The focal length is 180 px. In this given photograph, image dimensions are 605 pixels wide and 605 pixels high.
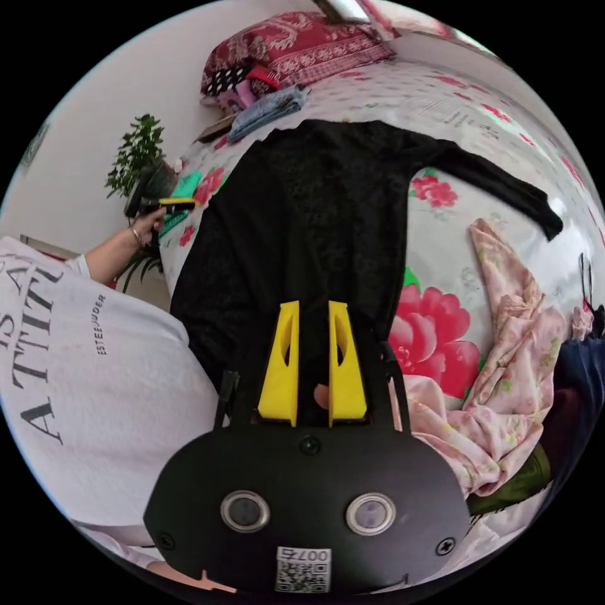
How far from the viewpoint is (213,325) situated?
1.296ft

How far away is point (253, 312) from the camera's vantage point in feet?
1.205

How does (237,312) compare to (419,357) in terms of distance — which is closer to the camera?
(419,357)

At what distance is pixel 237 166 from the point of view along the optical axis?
18.68 inches

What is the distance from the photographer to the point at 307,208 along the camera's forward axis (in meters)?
0.352

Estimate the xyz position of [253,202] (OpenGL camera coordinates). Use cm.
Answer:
(-13.5, 29.0, -42.0)

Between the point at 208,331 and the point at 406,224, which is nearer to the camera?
the point at 406,224

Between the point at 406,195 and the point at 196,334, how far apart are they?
585 millimetres

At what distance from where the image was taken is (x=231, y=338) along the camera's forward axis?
36.7cm

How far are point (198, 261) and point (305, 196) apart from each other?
1.206ft

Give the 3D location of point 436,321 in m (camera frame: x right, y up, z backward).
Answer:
(0.210, -0.018, -0.233)

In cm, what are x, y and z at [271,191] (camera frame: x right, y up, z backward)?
(-8.3, 31.3, -40.4)

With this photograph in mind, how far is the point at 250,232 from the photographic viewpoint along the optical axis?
405mm

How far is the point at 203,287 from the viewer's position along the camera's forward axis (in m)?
0.444

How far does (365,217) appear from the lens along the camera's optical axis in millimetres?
293

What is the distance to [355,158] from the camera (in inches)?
12.68

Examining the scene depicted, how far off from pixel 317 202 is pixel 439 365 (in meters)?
0.389

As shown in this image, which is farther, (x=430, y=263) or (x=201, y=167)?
(x=201, y=167)

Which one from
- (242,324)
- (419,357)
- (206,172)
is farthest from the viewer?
(206,172)

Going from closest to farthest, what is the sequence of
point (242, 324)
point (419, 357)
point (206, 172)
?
point (419, 357) < point (242, 324) < point (206, 172)

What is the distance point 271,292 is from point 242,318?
0.091 meters

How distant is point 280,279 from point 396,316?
0.226 m

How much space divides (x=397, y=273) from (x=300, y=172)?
0.360 meters
